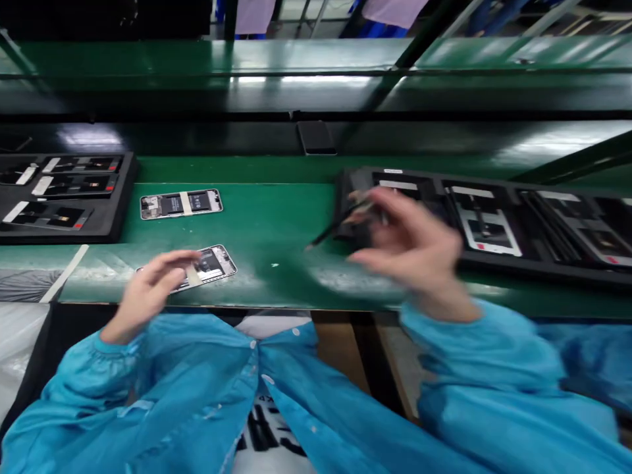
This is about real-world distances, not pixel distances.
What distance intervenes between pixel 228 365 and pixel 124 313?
0.212 metres

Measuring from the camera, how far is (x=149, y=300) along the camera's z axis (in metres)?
0.183

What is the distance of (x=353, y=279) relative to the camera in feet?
1.441

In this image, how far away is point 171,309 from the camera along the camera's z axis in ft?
1.532

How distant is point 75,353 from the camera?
0.164m

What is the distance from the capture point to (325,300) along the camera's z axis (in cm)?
40.8

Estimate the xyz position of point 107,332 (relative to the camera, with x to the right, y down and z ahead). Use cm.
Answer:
(-22.9, 16.0, 17.1)

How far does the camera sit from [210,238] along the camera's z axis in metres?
0.357

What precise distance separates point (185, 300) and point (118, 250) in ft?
0.606

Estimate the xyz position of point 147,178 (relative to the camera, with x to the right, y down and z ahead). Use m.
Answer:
(-0.351, -0.181, 0.358)

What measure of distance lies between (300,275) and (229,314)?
0.328 m

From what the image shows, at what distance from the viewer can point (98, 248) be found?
0.852 ft

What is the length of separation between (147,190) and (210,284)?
29.9cm

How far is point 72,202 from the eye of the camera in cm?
24.5

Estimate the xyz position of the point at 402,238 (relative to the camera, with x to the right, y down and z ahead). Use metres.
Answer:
(0.075, 0.001, 0.271)

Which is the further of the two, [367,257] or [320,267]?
[320,267]

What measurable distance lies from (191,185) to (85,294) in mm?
354

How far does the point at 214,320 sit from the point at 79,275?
0.330 metres

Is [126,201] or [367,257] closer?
[367,257]

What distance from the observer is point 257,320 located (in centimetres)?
50.4
